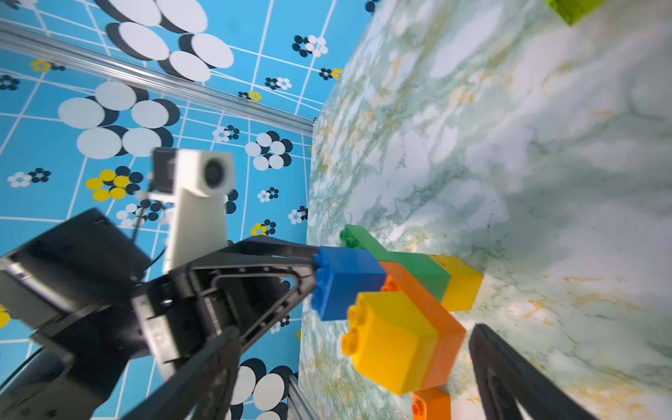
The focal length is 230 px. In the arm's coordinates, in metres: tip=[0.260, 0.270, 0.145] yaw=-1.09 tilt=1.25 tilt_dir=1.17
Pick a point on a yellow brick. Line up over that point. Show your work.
Yellow brick: at (388, 344)
Where the gripper would land: (403, 335)
Error right in the image ≈ -0.005 m
Error up in the image ≈ -0.004 m
Image right, in the arm's axes = (cos(yaw), sin(yaw)) = (cos(-1.09), sin(-1.09)) = (0.462, -0.887)
Image up, in the arm's axes = (-sin(yaw), cos(yaw)) = (0.887, 0.462)
Move = error right × image right + error up × image up = -0.005 × (0.462, -0.887) + (-0.004) × (0.887, 0.462) = (-0.006, 0.003) m
New position = tip + move = (0.260, 0.270) + (-0.006, 0.003) = (0.254, 0.273) m
Distance to move = √((-0.006)² + 0.003²) = 0.007 m
Already lined up (within 0.02 m)? 0.007 < 0.02, so yes
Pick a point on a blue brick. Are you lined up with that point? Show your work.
Blue brick: at (348, 273)
Where the gripper would land: (403, 335)
Error right in the image ≈ -0.031 m
Error up in the image ≈ 0.027 m
Image right, in the arm's axes = (cos(yaw), sin(yaw)) = (cos(-1.09), sin(-1.09)) = (0.462, -0.887)
Image up, in the arm's axes = (-sin(yaw), cos(yaw)) = (0.887, 0.462)
Move = error right × image right + error up × image up = -0.031 × (0.462, -0.887) + 0.027 × (0.887, 0.462) = (0.010, 0.040) m
New position = tip + move = (0.260, 0.270) + (0.010, 0.040) = (0.270, 0.310) m
Distance to move = √(0.010² + 0.040²) = 0.041 m
Lined up (within 0.02 m)? 0.041 ≥ 0.02, so no
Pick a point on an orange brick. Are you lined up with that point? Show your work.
Orange brick: at (430, 400)
Where the gripper would land: (403, 335)
Error right in the image ≈ -0.085 m (measured in the arm's xy plane; from this camera angle, the point appears right of the landing spot)
Error up in the image ≈ -0.058 m
Image right, in the arm's axes = (cos(yaw), sin(yaw)) = (cos(-1.09), sin(-1.09)) = (0.462, -0.887)
Image up, in the arm's axes = (-sin(yaw), cos(yaw)) = (0.887, 0.462)
Move = error right × image right + error up × image up = -0.085 × (0.462, -0.887) + (-0.058) × (0.887, 0.462) = (-0.091, 0.049) m
New position = tip + move = (0.260, 0.270) + (-0.091, 0.049) = (0.169, 0.319) m
Distance to move = √((-0.091)² + 0.049²) = 0.103 m
Lined up (within 0.02 m)? 0.103 ≥ 0.02, so no
